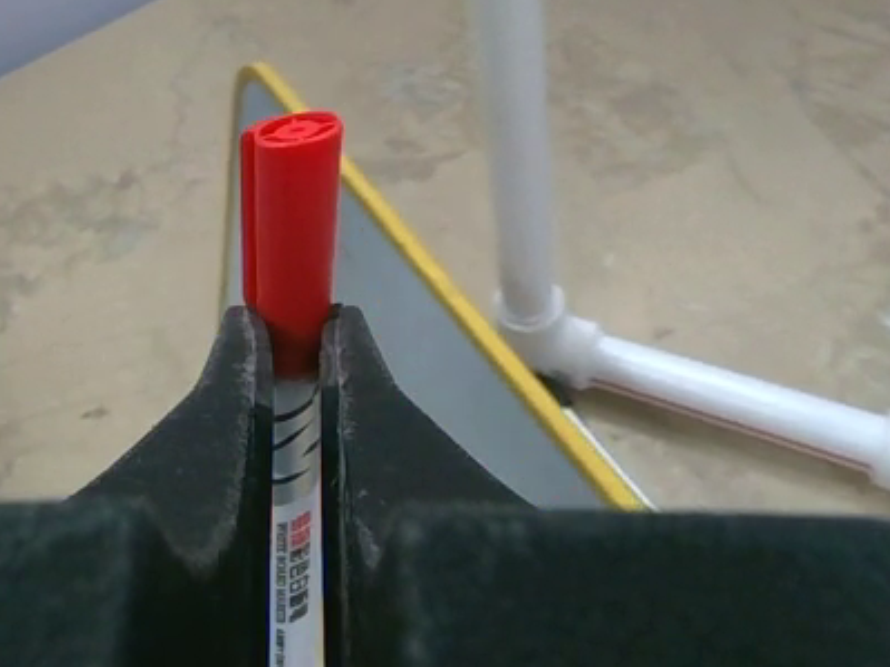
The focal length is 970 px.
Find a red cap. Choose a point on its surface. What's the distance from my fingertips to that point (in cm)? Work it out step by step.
Where the fingertips would meet: pixel (297, 395), depth ≈ 14.8 cm
Red cap: pixel (288, 143), depth ≈ 12.7 cm
Ahead = object depth − fingertip depth = 12.7 − 14.8 = -2.1 cm
Right of the fingertips ≈ -0.1 cm
Down from the fingertips ≈ -3.6 cm
Straight-line distance = √(ahead² + right² + down²) = √((-2.1)² + (-0.1)² + (-3.6)²) = 4.2 cm
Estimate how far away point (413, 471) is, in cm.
8.9
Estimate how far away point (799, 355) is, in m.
0.462
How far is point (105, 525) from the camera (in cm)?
3.4
